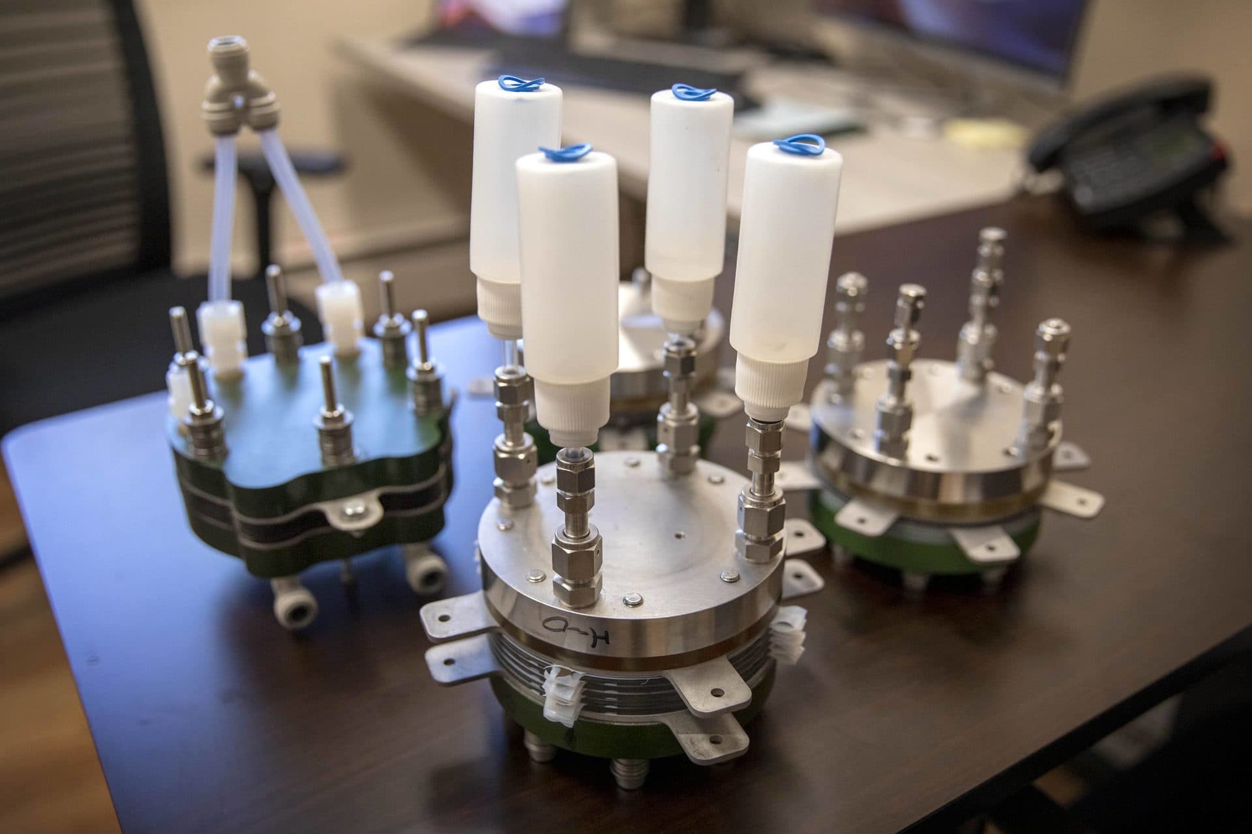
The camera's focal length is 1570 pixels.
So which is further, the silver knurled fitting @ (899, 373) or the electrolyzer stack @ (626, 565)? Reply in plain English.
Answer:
I think the silver knurled fitting.
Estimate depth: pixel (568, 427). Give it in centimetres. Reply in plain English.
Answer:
Estimated at 58.0cm.
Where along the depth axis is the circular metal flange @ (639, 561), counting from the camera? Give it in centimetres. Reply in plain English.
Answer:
Roughly 62.7cm.
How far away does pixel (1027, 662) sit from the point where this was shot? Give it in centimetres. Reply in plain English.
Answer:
Somewhere near 69.6cm.
